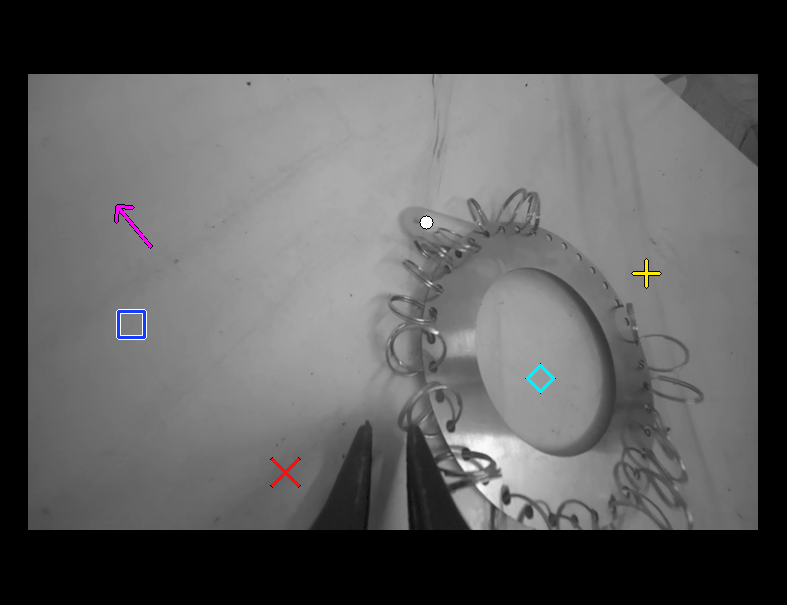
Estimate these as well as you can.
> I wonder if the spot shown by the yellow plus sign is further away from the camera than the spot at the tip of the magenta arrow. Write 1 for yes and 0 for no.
1
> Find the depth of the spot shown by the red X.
About 9.1 centimetres.
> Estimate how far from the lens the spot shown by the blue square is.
About 9.2 centimetres.
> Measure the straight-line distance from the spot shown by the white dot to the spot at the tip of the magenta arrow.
About 13.6 centimetres.
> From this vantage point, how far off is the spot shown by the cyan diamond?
About 13.1 centimetres.
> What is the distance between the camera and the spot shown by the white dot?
About 14.3 centimetres.
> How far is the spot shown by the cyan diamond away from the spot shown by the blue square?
About 17.7 centimetres.
